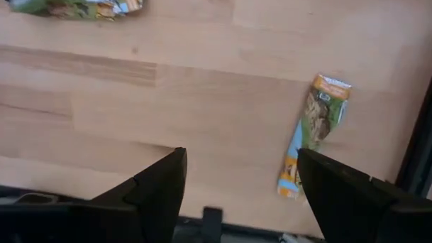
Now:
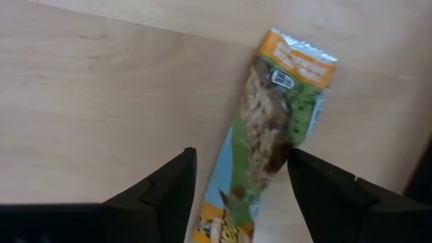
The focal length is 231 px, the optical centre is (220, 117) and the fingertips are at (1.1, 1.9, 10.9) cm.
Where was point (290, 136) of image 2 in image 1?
[329, 122]
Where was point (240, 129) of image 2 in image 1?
[305, 119]
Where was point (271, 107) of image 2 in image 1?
[319, 109]
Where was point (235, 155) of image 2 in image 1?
[303, 130]
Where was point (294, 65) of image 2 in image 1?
[330, 90]
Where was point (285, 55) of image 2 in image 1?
[325, 86]
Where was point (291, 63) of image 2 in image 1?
[329, 89]
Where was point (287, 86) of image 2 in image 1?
[327, 99]
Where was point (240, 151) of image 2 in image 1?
[305, 129]
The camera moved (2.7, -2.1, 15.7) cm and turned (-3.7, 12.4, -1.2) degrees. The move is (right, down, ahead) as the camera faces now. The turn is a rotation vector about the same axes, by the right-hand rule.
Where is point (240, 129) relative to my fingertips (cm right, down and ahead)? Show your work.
Same point in image 1: (305, 119)
Lens distortion: small
With the camera's turn undone = (305, 119) rotated by (3.7, -12.4, 1.2) degrees = (252, 105)
Shift in y = 105 - 129 = -24 px
Pixels from centre = 105 - 117 = -12 px
Depth = (focal length · move down - pixels from centre · move ahead) / shift = (231 · (-2.1) - (-12) · 15.7) / (-24) = (-485.1 - (-188.4)) / (-24) = -296.7 / (-24) = 12.4 cm
Right of the camera = (x - centre x) · depth / focal length = (240 - 220) · 12.4 / 231 = 1.1 cm
Down from the camera = (y - centre y) · depth / focal length = (129 - 117) · 12.4 / 231 = 0.6 cm
Offset = (right, down, depth) - fingertips = (1.1, 0.6, 12.4) - (1.1, 1.9, 10.9) = (0.0, -1.3, 1.5) cm
Would the fingertips close on that exact spot? no
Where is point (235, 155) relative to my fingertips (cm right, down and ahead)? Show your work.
Same point in image 1: (303, 130)
Lens distortion: small
With the camera's turn undone = (303, 130) rotated by (3.7, -12.4, 1.2) degrees = (250, 116)
Shift in y = 116 - 155 = -39 px
Pixels from centre = 116 - 117 = -1 px
Depth = (focal length · move down - pixels from centre · move ahead) / shift = (231 · (-2.1) - (-1) · 15.7) / (-39) = (-485.1 - (-15.7)) / (-39) = -469.4 / (-39) = 12.0 cm
Right of the camera = (x - centre x) · depth / focal length = (235 - 220) · 12.0 / 231 = 0.8 cm
Down from the camera = (y - centre y) · depth / focal length = (155 - 117) · 12.0 / 231 = 2.0 cm
Offset = (right, down, depth) - fingertips = (0.8, 2.0, 12.0) - (1.1, 1.9, 10.9) = (-0.3, 0.1, 1.1) cm
Would the fingertips close on that exact spot? maybe
